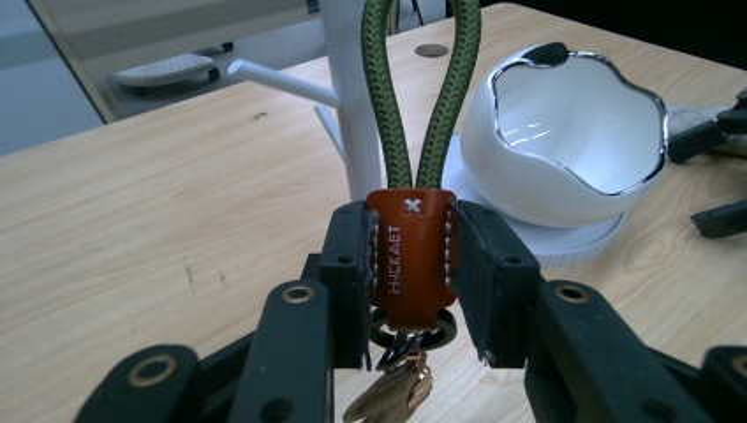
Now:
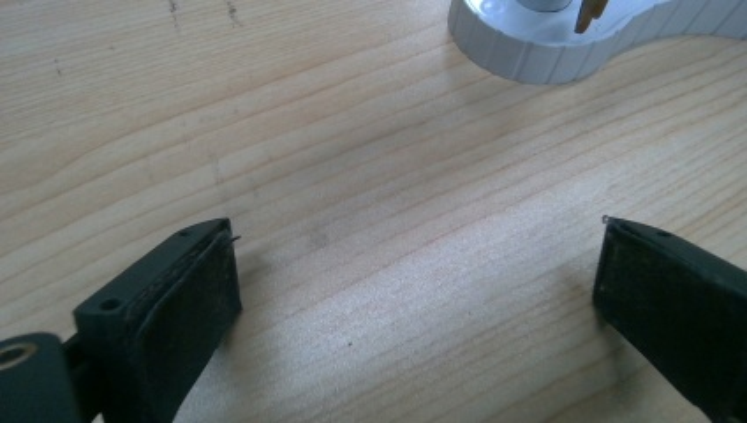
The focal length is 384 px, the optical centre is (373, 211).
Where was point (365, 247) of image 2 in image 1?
hidden
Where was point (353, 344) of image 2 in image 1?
out of view
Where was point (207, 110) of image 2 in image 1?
[213, 339]
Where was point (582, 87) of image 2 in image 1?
hidden
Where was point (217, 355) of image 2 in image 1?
out of view
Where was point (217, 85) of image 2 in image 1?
[218, 324]
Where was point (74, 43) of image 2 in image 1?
[140, 310]
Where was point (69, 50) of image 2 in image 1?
[137, 315]
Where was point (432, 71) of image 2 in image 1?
hidden
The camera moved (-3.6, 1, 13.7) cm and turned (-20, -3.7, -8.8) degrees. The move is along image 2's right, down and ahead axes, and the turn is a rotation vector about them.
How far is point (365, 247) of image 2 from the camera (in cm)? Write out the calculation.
In image 1: hidden, so can't triangulate
Estimated depth ≈ 10.2 cm
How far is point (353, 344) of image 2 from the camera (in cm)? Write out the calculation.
In image 1: out of view, so can't triangulate
Estimated depth ≈ 9.2 cm
